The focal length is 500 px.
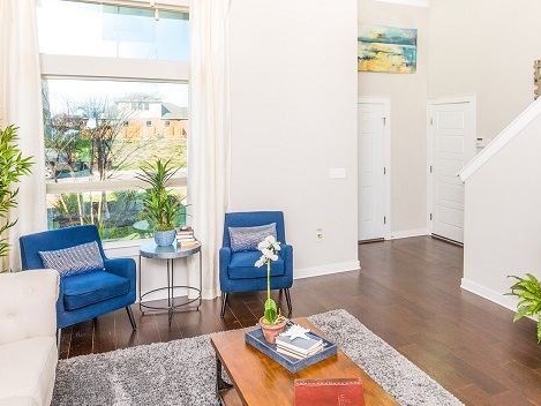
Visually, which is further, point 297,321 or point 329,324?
point 329,324

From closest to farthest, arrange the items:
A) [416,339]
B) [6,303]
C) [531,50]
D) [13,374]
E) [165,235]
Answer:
[13,374], [6,303], [416,339], [165,235], [531,50]

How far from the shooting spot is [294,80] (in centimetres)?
562

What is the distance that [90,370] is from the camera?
357 centimetres

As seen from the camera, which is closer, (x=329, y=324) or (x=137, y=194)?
(x=329, y=324)

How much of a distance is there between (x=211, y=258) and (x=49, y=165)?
1.80 m

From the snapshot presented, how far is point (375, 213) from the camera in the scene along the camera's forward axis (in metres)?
7.90

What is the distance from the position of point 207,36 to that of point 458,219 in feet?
15.4

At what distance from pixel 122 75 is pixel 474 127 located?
16.3 ft

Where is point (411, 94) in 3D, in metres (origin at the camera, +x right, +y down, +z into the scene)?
(2.30, -1.78, 7.99)

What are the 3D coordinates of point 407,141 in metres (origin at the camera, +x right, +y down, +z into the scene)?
(2.25, -1.01, 8.02)

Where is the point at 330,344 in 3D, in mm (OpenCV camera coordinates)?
(324, 756, 2651)

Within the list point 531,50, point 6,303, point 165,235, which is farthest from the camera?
point 531,50

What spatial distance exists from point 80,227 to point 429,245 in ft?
16.7

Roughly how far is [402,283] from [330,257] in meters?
0.93

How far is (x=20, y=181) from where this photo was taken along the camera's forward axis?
448 cm

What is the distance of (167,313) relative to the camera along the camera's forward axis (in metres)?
4.83

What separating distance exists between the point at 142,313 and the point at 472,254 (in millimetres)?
3390

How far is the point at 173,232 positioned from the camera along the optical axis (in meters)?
4.78

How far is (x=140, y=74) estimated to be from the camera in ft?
16.5

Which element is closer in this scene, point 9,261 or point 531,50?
point 9,261

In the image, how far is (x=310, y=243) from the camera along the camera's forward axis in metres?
5.89

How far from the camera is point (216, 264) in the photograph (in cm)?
533
